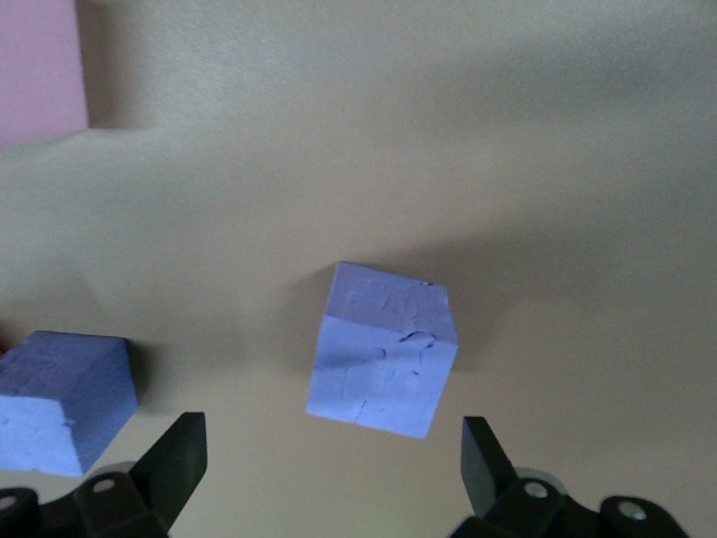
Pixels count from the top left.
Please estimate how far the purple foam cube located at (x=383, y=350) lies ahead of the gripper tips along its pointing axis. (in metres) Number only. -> 0.033
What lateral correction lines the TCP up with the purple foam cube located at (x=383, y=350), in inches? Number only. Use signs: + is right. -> 0.8
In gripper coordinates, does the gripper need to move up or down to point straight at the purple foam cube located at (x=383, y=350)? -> up
